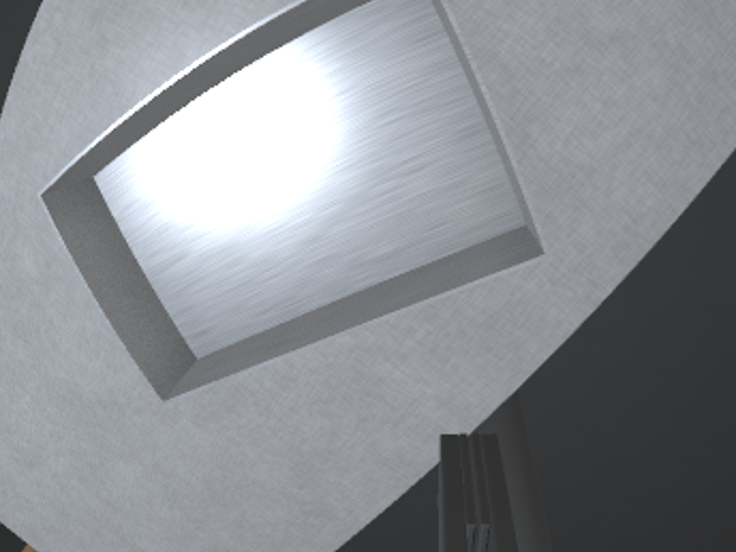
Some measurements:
Depth estimate for the bin near 298,185, please. I need it in millimeters. Format: JSON

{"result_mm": 319}

Estimate, in the real 3D scene, the distance from the surface at 324,212 to the bin near 298,185. I need it in millimeters. Format: JSON

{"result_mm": 26}

Kindly provide the distance between the surface at 118,86 and the surface at 375,52. I need it in millimeters. Format: JSON

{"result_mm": 200}

